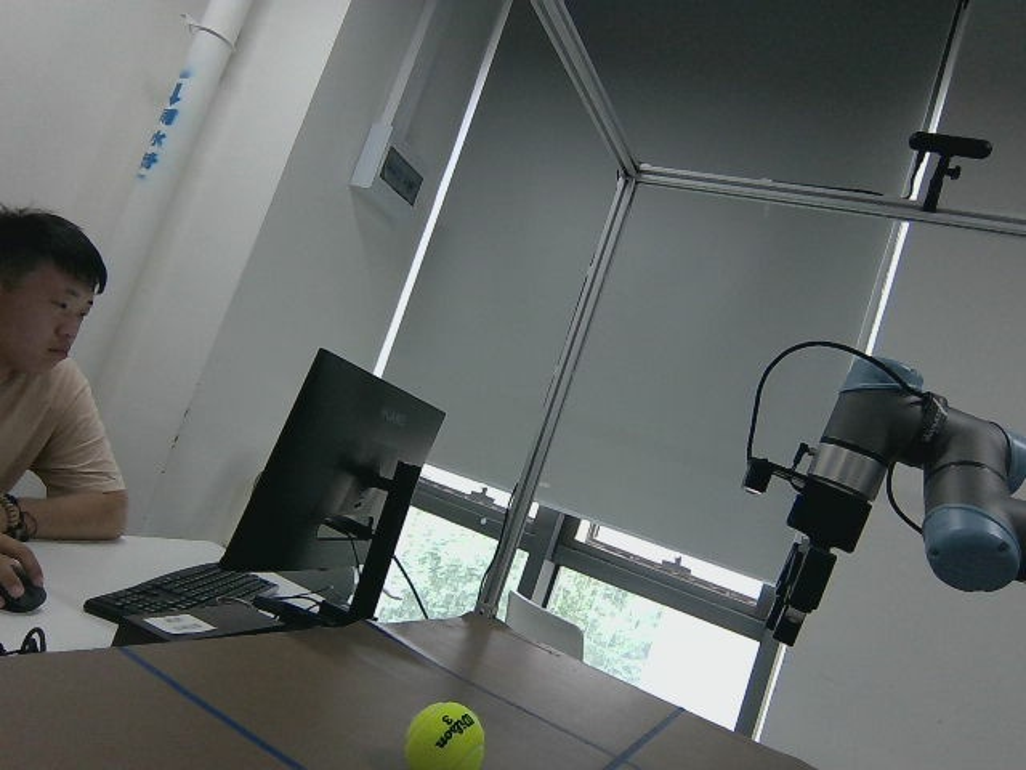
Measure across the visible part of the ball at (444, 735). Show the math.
True size ≈ 6.5 cm
Edges: (407, 735), (483, 735)
Size in the image = 483 - 407 = 76 px
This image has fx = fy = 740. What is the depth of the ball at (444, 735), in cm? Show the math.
Depth = focal length * true size / size in the image = 740 * 6.5 / 76 = 63.3 cm
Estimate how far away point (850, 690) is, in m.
2.075
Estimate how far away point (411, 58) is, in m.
2.669
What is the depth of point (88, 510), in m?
1.352
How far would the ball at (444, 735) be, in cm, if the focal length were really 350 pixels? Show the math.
Depth = focal length * true size / size in the image = 350 * 6.5 / 76 = 29.9 cm
